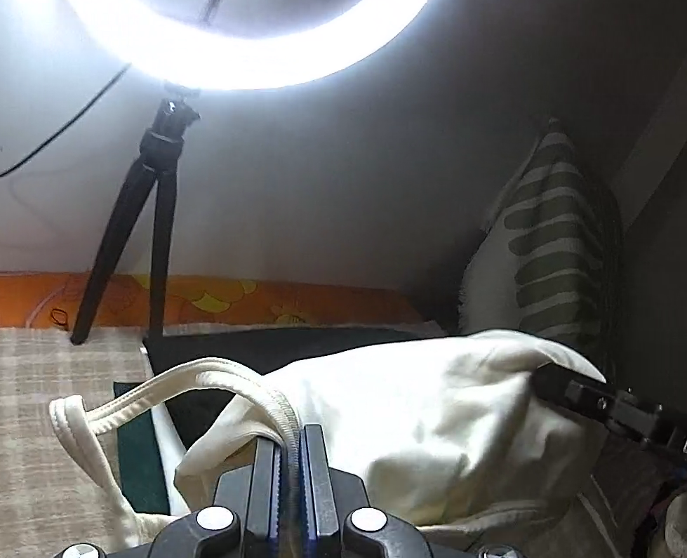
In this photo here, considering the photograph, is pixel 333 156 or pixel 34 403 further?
pixel 333 156

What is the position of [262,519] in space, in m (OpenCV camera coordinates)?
(-0.014, 0.046, 0.073)

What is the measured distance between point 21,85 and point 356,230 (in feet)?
1.35

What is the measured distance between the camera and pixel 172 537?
6.1 centimetres

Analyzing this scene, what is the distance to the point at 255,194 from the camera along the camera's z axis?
425 millimetres

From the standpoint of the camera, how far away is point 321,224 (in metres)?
0.51

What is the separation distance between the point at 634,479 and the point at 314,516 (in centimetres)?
74.2

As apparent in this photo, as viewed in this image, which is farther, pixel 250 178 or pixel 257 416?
pixel 250 178

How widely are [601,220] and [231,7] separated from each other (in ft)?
2.27

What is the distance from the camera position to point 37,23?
0.648 ft

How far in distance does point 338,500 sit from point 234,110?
1.124 feet

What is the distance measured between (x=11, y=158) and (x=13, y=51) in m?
0.09

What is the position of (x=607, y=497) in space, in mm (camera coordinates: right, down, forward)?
(419, 314, 507)

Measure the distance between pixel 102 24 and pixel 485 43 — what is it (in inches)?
16.11

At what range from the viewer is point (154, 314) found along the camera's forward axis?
0.34 meters

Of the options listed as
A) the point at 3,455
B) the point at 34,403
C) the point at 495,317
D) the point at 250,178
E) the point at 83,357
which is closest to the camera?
the point at 3,455

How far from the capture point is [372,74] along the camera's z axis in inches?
15.58

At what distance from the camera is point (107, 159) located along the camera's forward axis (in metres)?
0.30

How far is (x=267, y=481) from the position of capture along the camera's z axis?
8.6 cm

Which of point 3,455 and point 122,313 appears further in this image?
point 122,313

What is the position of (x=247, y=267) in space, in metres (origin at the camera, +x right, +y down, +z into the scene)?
(-0.110, -0.014, 0.487)

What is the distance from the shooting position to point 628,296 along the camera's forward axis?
835 mm

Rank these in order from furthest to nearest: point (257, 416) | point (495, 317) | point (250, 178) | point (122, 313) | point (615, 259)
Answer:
point (615, 259)
point (495, 317)
point (250, 178)
point (122, 313)
point (257, 416)
